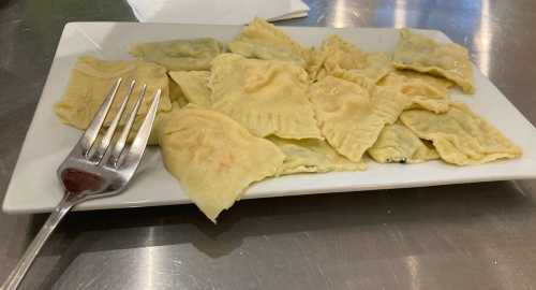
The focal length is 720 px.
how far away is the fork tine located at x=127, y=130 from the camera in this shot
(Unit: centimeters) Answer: 33.8
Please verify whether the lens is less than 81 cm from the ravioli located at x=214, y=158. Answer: Yes.
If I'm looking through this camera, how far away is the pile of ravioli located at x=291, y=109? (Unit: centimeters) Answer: 37.3
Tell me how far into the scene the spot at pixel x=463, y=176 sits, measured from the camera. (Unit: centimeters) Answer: 35.0
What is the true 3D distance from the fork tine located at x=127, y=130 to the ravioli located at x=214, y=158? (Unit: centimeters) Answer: 4.3
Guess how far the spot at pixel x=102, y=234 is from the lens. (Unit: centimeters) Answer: 32.9
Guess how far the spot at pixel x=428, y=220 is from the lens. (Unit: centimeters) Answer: 35.4
